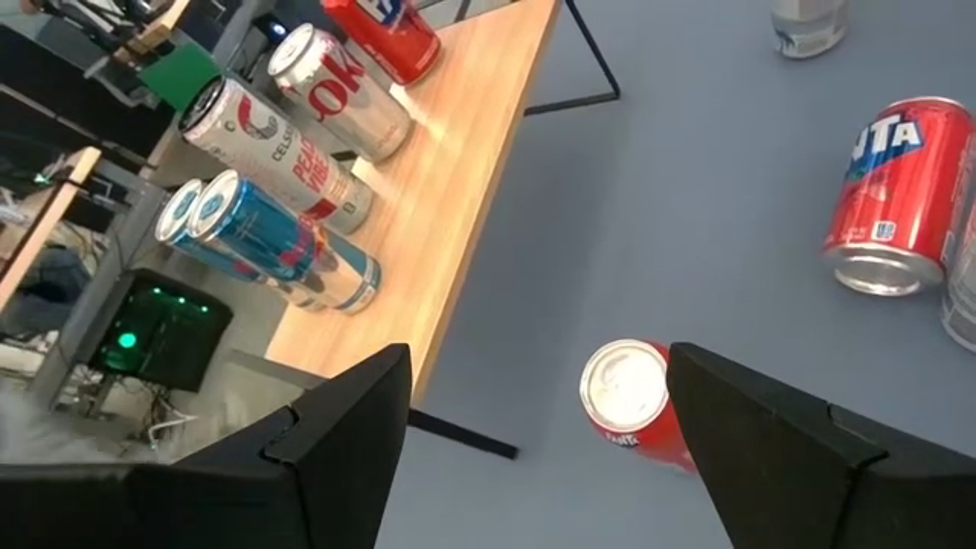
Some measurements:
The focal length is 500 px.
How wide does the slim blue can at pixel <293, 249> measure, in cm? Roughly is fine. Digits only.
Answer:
4
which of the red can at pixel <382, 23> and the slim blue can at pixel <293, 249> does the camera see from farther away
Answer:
red can
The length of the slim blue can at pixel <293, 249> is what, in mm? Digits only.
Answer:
127
